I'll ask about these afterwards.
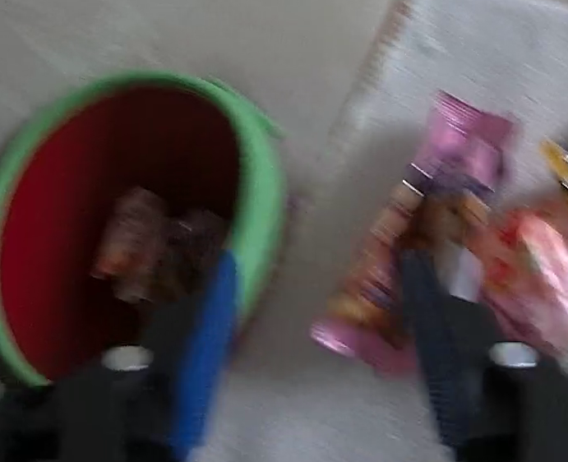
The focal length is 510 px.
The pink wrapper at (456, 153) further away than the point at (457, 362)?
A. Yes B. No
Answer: A
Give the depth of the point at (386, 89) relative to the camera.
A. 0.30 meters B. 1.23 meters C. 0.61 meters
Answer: A
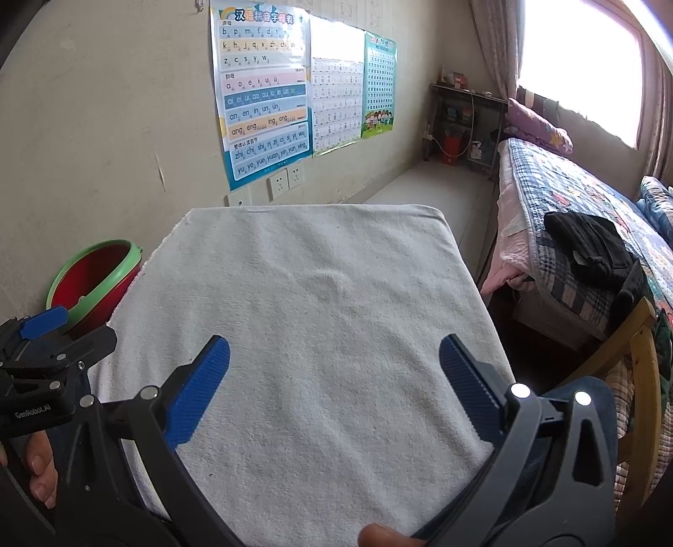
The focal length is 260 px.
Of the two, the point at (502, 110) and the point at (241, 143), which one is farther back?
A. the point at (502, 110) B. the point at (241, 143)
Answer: A
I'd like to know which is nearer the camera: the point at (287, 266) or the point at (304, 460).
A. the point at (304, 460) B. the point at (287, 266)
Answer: A
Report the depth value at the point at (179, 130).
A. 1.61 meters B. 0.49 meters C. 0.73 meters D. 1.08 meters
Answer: B
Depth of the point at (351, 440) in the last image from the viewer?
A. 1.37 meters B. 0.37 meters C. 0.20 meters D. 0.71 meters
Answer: C
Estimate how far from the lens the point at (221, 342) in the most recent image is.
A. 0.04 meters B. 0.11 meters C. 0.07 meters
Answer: B
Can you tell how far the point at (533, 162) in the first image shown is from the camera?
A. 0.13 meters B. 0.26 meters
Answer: B
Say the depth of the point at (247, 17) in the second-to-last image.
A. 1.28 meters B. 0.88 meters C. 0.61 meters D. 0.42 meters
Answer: D
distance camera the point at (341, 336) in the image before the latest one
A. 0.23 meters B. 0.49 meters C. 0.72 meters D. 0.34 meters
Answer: A
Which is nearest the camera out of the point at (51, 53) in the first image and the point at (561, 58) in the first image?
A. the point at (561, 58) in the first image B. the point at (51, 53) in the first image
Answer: A
